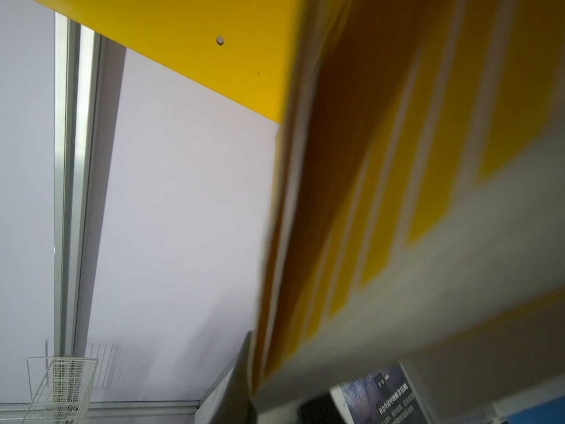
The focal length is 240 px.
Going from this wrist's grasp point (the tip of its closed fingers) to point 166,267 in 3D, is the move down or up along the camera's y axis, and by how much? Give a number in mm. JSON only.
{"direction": "down", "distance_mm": 46}

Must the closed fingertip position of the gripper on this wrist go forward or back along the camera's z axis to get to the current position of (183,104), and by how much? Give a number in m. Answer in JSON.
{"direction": "forward", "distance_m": 0.177}

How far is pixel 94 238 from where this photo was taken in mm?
360

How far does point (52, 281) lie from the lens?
0.392 m

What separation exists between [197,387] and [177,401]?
4.75 inches

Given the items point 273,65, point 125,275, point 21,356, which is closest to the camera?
point 273,65

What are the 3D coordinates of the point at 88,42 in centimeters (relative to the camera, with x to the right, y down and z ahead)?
(-17.4, -14.2, 20.3)

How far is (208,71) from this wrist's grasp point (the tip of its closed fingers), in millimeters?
199

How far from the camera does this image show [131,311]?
488mm

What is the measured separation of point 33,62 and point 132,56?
3.63 inches

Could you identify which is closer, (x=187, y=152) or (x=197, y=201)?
(x=187, y=152)

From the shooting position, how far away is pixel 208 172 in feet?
1.089

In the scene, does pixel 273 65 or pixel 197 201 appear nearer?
pixel 273 65

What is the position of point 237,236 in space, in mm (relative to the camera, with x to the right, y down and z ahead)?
(-79, 39, 417)

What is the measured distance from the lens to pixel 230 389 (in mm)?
62

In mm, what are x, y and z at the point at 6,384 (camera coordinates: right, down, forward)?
(-689, 402, 578)

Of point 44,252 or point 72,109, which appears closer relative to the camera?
point 72,109

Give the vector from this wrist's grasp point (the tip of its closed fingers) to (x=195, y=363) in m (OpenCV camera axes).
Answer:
(-0.250, 0.362, 0.596)

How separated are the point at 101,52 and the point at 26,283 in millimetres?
396

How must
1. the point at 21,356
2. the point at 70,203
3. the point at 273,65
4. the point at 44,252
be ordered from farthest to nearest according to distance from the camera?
the point at 21,356 > the point at 44,252 > the point at 70,203 > the point at 273,65

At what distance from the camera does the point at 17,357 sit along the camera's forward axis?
1.689 ft

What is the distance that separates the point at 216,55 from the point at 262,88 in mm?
45

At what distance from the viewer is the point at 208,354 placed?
26.35 inches

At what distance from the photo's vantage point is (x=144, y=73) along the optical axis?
0.247m

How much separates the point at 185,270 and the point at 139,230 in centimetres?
11.7

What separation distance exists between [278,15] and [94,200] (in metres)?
0.321

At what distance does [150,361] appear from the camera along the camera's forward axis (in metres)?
0.636
